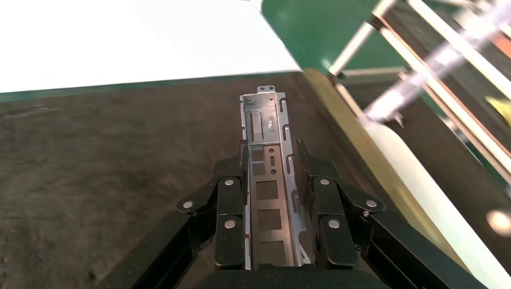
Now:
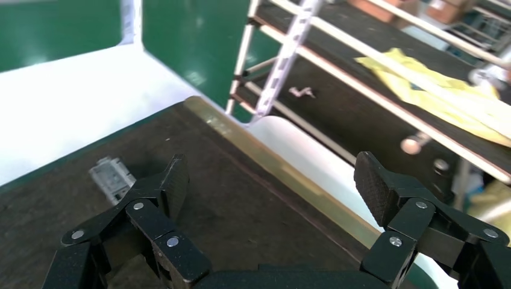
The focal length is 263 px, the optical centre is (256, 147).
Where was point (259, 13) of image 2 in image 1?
[387, 15]
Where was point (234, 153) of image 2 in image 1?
[347, 149]
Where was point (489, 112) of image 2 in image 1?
out of view
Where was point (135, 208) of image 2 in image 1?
on the gripper
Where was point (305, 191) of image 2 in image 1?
[421, 228]
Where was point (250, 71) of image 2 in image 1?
[347, 75]
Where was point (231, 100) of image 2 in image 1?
hidden
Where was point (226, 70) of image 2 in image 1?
[318, 66]
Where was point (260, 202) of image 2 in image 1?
hidden
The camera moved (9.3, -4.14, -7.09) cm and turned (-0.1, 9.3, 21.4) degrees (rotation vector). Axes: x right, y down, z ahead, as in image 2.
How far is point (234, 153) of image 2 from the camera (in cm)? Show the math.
Match in image 1: (347, 149)
Lens distortion: small
Corrected for the turn = (347, 149) rotated by (0.1, -9.3, -21.4) degrees = (297, 124)
Parallax in x = 297 - 234 = 63 px
Pixels from centre = 297 - 256 = 41 px
Depth = (focal length * move right - pixels from centre * move ahead) / parallax = (263 * 9.3 - 41 * (-7.09)) / 63 = (2445.9 - (-290.69)) / 63 = 2736.59 / 63 = 43.4 cm
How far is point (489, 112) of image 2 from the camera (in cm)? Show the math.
Match in image 1: out of view, so can't triangulate
Estimated depth ≈ 71.7 cm
